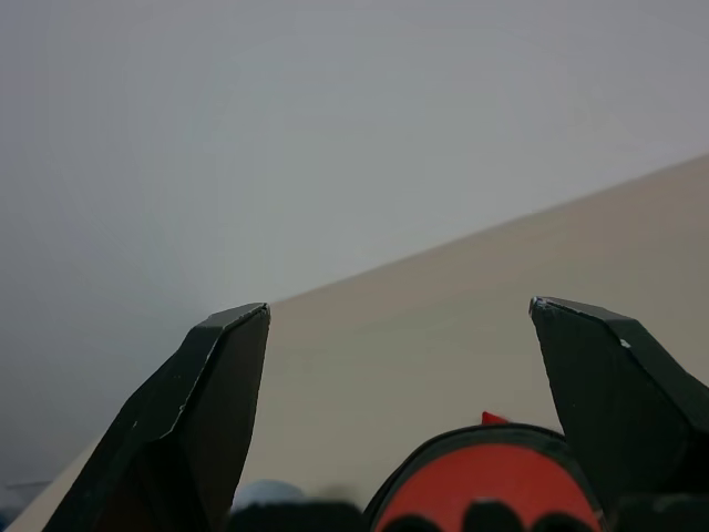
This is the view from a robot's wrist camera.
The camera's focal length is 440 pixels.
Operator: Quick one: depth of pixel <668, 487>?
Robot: About 6.3 centimetres
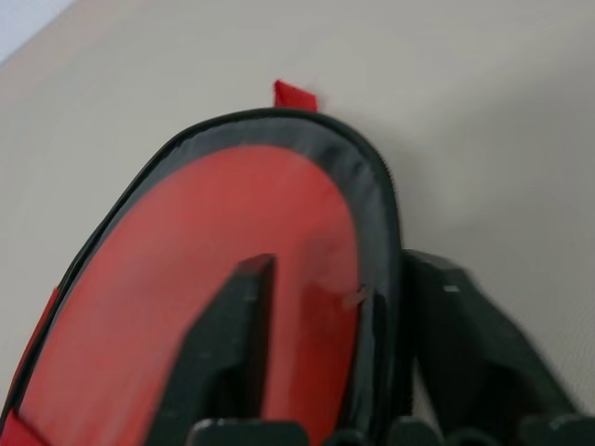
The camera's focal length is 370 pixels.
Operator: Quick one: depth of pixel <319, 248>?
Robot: About 11.1 centimetres
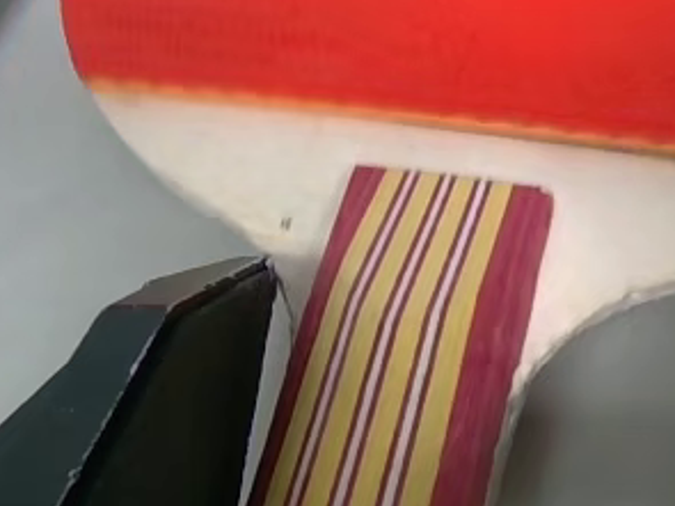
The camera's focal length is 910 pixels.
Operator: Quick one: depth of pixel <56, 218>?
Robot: About 14.2 centimetres
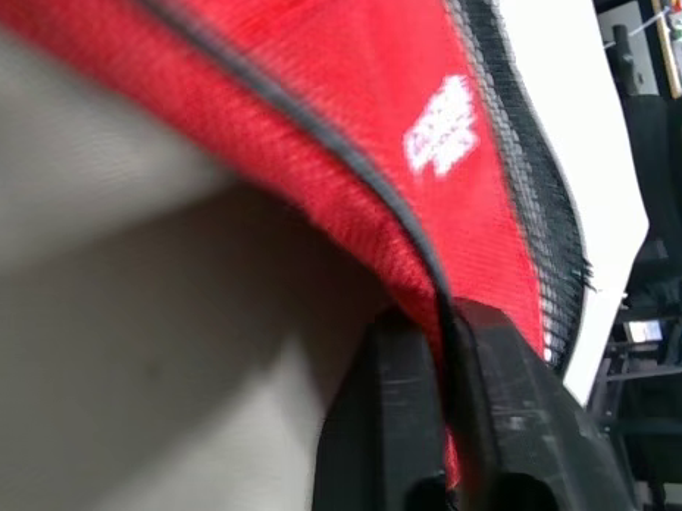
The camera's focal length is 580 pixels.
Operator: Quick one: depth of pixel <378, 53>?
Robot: About 9.3 centimetres
